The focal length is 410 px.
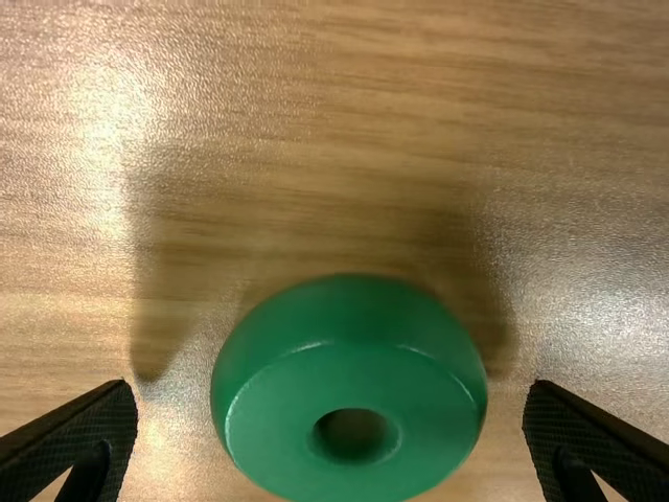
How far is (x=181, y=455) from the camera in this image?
0.12m

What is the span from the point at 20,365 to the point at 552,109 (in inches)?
5.07

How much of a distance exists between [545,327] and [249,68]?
0.09m

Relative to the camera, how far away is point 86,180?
75mm

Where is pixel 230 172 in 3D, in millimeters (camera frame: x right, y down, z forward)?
(-18, -15, 75)

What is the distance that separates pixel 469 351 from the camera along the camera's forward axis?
0.264 feet

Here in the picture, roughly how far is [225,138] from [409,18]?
0.04 metres

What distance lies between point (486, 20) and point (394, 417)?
0.236ft

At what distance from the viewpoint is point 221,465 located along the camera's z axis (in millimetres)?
117

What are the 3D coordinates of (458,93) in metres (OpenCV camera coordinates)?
(0.022, -0.027, 0.069)

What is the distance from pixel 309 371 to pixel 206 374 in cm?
3.9

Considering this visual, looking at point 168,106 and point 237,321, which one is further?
point 237,321

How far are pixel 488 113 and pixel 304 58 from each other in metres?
0.03

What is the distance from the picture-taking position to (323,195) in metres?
0.08

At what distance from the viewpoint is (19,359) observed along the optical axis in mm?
97

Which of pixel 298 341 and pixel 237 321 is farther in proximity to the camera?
pixel 237 321

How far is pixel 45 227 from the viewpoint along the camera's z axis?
3.15 inches

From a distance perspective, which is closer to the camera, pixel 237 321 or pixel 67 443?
pixel 67 443

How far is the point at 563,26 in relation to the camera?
0.07 meters

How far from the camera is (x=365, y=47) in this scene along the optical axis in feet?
0.21

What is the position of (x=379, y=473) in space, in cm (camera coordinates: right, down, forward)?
(1.1, 4.8, 8.7)
